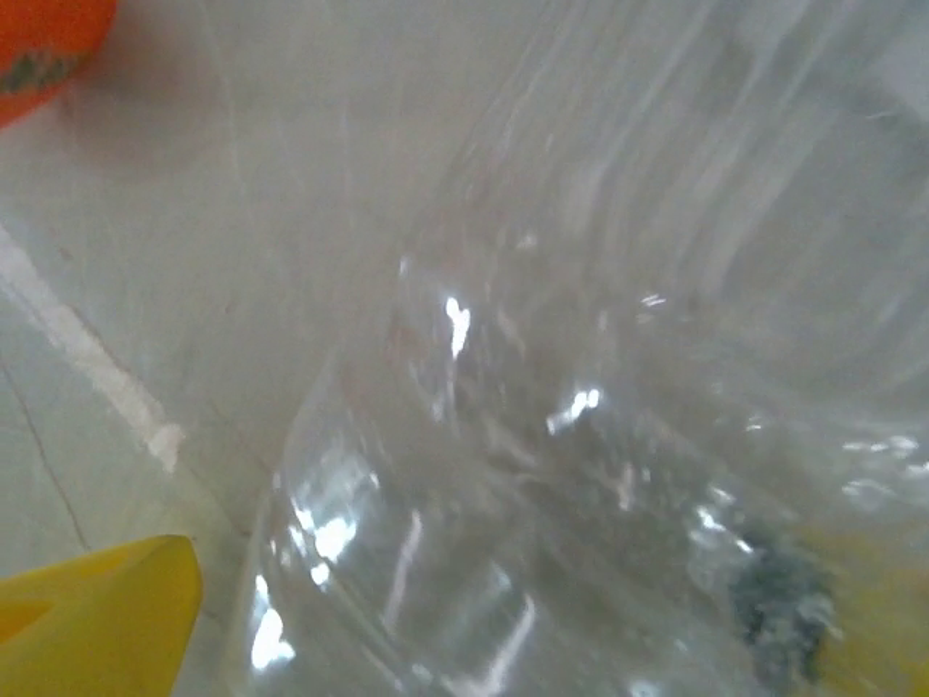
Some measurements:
end effector tip to the orange bottle at x=50, y=37 distance: 3.7 inches
